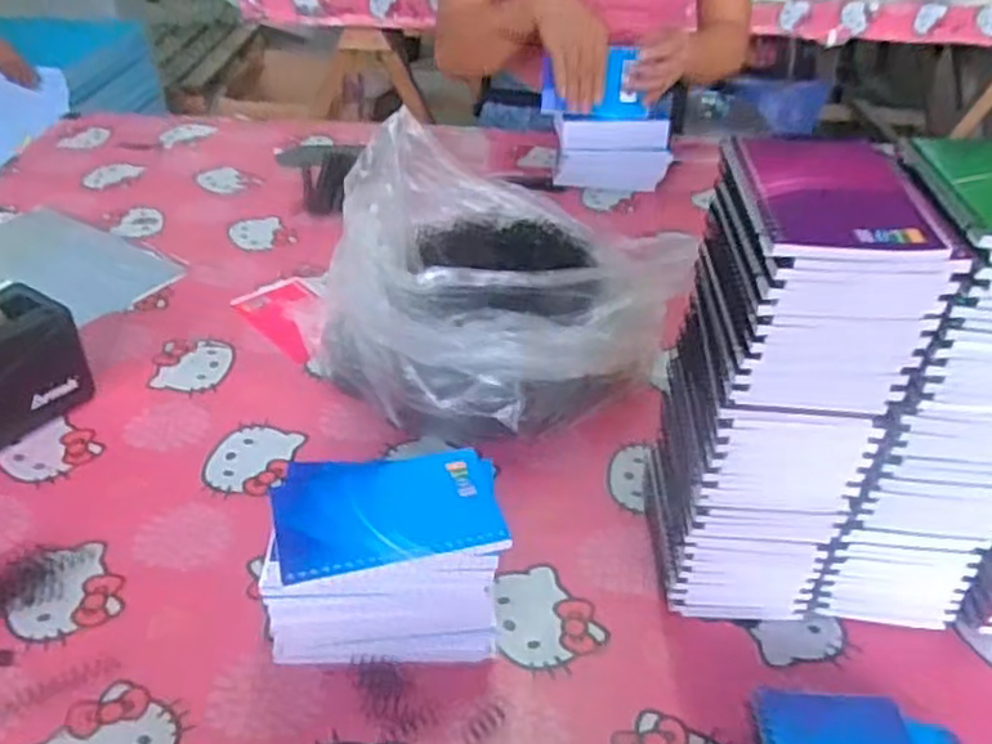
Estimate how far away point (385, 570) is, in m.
0.48
